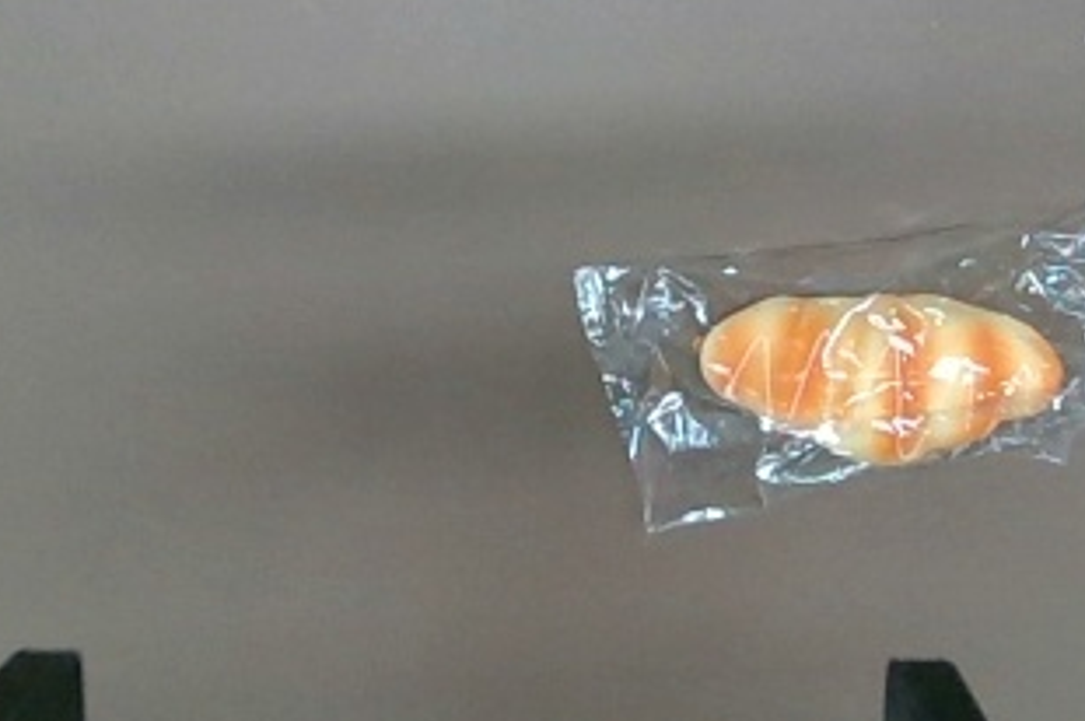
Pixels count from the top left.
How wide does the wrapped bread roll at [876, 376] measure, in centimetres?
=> 6.1
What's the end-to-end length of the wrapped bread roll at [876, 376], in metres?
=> 0.131
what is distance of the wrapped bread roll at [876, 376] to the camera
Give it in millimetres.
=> 482
